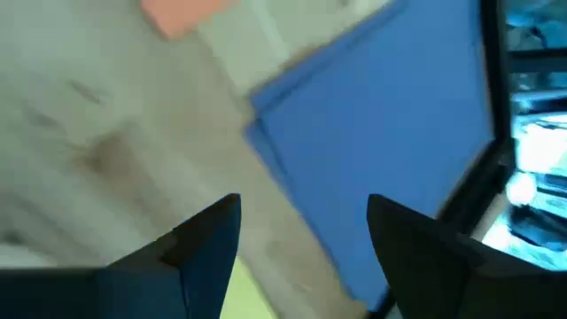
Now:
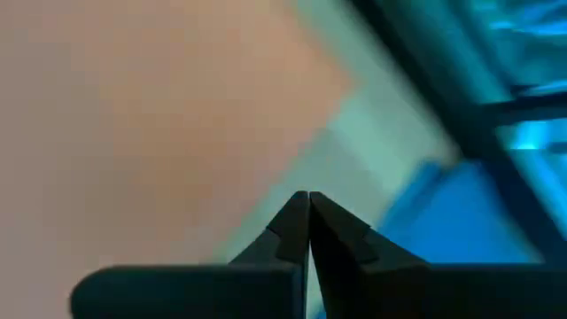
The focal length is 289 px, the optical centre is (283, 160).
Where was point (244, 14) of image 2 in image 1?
out of view
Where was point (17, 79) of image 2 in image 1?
out of view
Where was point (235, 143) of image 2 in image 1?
out of view
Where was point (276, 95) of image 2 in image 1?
out of view
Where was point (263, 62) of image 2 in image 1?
out of view
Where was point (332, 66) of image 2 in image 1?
out of view
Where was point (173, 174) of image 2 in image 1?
out of view
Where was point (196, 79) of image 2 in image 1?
out of view
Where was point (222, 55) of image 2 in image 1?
out of view
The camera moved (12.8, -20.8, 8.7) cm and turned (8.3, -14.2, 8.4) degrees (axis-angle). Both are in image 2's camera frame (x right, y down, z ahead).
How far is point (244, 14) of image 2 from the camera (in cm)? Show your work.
Same point in image 1: out of view, so can't triangulate
Estimated depth ≈ 14.2 cm
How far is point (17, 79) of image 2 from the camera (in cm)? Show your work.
Same point in image 1: out of view, so can't triangulate
Estimated depth ≈ 11.0 cm
